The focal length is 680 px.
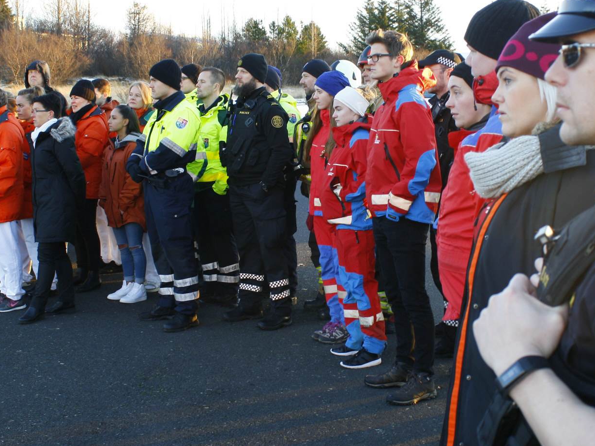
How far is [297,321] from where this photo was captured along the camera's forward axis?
6.14 metres

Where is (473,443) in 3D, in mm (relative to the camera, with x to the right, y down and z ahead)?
(402, 503, 1538)

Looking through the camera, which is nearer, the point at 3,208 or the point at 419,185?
the point at 419,185

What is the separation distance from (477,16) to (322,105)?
298 centimetres

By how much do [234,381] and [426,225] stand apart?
171 cm

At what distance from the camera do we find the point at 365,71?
5368 millimetres

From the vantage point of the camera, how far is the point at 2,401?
14.7ft

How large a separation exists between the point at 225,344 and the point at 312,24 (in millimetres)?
50102

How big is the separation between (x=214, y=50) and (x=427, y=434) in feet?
147

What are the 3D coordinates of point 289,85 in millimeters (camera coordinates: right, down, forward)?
(-458, -8203, 40198)

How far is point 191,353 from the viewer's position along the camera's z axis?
531 centimetres

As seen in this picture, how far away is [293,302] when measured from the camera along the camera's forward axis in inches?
263

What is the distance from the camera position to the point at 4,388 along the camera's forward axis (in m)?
4.70

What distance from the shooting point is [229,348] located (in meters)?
5.43

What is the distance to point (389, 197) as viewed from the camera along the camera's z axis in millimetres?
4223

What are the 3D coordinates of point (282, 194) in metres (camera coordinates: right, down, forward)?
(-0.13, -0.26, 6.11)

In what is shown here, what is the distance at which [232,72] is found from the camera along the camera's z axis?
138ft

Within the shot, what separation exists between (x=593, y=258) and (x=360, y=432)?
3009 millimetres

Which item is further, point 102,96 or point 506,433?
point 102,96

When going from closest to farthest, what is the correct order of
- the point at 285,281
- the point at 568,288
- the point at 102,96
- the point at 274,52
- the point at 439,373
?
the point at 568,288
the point at 439,373
the point at 285,281
the point at 102,96
the point at 274,52

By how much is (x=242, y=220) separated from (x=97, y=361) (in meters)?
1.79

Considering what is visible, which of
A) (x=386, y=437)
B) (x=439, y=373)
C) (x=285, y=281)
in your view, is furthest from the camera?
(x=285, y=281)

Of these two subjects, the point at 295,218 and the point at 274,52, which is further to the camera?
the point at 274,52
